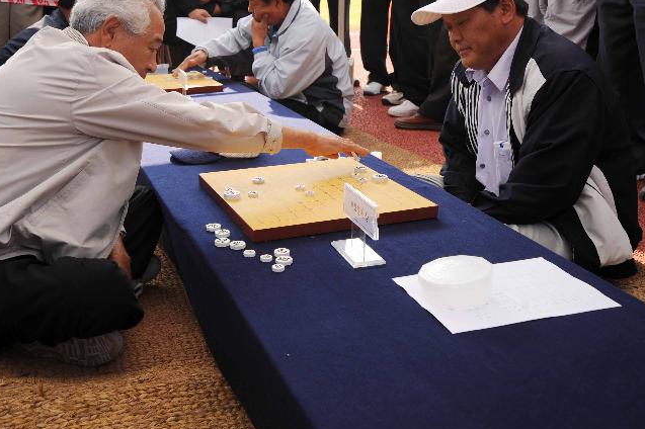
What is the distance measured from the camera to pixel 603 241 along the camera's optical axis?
1926 mm

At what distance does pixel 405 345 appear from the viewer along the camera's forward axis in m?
1.16

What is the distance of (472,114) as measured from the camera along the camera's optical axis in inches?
87.3

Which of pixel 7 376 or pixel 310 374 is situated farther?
pixel 7 376

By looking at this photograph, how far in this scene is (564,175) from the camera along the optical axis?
73.7 inches

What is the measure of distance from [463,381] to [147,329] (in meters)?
1.18

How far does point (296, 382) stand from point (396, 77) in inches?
171

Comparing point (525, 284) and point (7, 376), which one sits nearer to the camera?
point (525, 284)

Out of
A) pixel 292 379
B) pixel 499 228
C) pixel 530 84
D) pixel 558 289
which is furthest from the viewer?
pixel 530 84

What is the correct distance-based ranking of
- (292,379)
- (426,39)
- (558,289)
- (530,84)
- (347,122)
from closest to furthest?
(292,379) → (558,289) → (530,84) → (347,122) → (426,39)

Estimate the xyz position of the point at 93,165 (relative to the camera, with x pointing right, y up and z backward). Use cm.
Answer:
(-52, 11, -167)

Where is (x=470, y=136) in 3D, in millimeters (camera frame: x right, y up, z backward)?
(446, 238, -2266)

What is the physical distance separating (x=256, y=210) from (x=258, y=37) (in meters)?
2.17

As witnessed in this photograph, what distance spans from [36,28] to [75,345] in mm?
1809

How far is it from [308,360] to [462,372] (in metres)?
0.23

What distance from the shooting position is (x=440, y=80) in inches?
171

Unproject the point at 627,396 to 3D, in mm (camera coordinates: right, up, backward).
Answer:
(419, -249, -1054)

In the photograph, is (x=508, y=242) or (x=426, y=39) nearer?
(x=508, y=242)

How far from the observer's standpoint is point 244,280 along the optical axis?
4.53ft

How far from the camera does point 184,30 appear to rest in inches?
169

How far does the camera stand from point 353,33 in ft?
28.0

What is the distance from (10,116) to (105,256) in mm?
386

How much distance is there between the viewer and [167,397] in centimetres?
162
